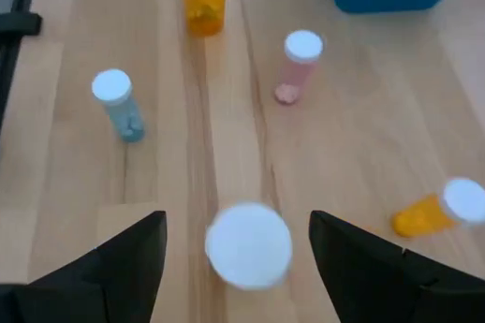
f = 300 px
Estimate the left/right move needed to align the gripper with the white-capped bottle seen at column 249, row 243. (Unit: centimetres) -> Estimate: 1.1 centimetres right.
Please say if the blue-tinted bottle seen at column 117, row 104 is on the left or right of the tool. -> Pretty sure it's left.
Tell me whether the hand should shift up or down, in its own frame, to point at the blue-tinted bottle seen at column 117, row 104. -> You'd move up.
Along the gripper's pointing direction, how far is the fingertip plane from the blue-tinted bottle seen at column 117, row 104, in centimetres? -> Looks like 11.4 centimetres.
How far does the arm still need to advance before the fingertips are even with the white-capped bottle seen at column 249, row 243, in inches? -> Estimated 1.5 inches.
